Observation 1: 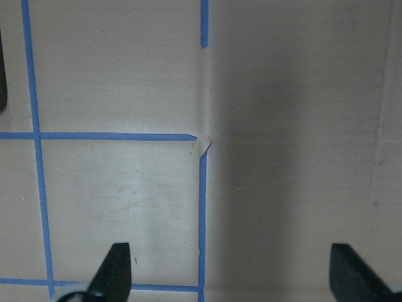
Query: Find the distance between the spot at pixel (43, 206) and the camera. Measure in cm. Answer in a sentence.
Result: It's about 49.1 cm away.
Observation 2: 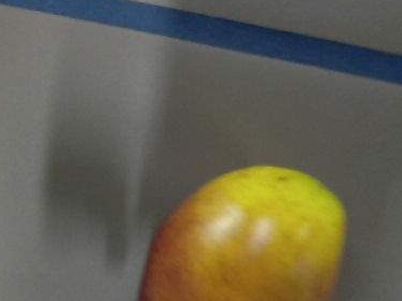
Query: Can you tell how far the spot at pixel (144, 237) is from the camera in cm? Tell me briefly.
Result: Estimated at 20.0 cm.
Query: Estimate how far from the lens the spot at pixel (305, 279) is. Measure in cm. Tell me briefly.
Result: Looks like 16.4 cm.
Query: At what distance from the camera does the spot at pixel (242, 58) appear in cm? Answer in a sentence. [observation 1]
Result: I'd estimate 42.9 cm.
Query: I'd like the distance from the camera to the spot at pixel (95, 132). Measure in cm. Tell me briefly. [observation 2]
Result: Somewhere near 19.0 cm.
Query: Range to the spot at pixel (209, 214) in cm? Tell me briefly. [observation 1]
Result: Roughly 48.5 cm.
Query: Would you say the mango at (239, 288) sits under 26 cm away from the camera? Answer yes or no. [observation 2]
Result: Yes.
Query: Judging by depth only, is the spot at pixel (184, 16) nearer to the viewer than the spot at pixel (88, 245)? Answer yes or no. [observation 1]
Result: Yes.
